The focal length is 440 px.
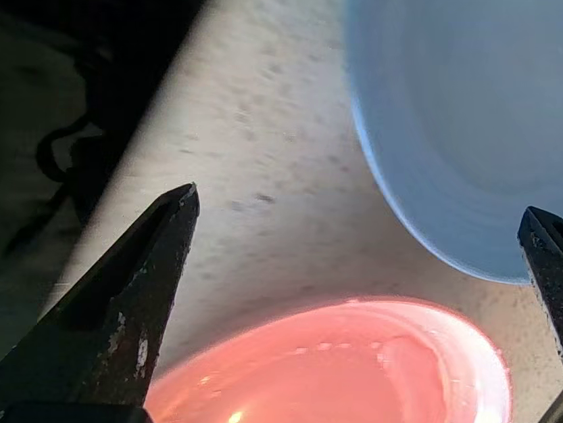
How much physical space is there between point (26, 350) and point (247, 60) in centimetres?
9.3

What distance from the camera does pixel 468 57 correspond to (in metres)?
0.151

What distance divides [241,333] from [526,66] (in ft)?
0.485

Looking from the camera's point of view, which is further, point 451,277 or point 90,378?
point 451,277

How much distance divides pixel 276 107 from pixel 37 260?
0.083 metres

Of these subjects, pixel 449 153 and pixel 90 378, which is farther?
pixel 449 153

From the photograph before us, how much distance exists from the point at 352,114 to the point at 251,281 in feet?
0.221

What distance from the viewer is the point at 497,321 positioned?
210mm

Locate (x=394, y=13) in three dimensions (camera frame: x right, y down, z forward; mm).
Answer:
(35, -62, 136)

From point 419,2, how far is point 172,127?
8.6cm

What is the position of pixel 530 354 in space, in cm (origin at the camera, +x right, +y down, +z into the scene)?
(14.1, 8.0, 23.1)

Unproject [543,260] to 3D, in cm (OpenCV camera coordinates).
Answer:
(6.1, 1.1, 9.6)

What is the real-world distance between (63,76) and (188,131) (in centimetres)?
3.4

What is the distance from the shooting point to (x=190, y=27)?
12.4 cm

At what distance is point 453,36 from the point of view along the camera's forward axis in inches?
5.76

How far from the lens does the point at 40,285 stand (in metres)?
0.136

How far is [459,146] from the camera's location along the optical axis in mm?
162

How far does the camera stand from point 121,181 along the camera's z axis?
13.2cm

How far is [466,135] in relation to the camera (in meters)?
0.161

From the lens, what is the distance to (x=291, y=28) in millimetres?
129
